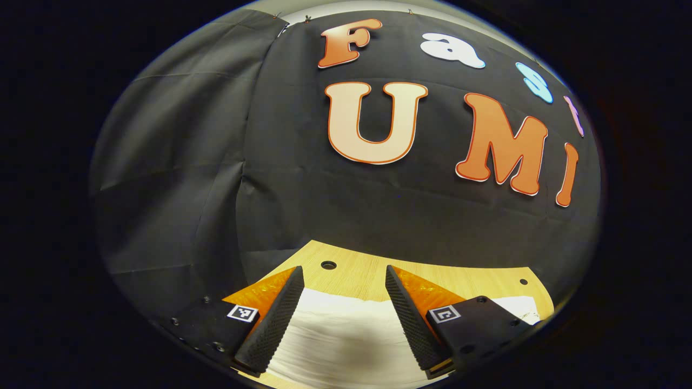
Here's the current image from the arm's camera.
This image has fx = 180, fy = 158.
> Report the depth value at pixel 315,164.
Approx. 65.8 cm.
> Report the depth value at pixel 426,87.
Approx. 40.4 cm.
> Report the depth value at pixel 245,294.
Approx. 8.6 cm.
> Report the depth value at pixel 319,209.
Approx. 72.4 cm.
